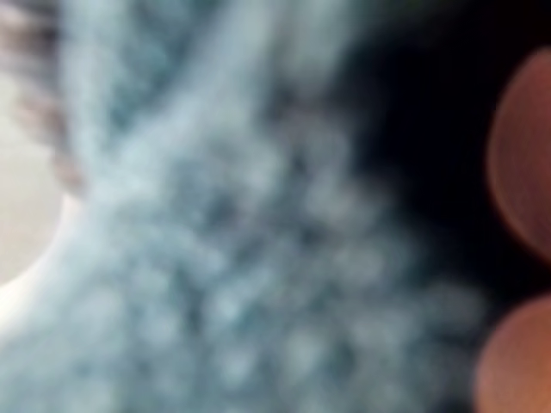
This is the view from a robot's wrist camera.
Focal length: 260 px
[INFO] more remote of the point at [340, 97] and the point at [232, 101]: the point at [232, 101]
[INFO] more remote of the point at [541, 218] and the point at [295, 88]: the point at [295, 88]
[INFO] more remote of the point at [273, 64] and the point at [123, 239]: the point at [123, 239]
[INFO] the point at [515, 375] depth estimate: 10 cm
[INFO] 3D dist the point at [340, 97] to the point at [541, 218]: 7 cm
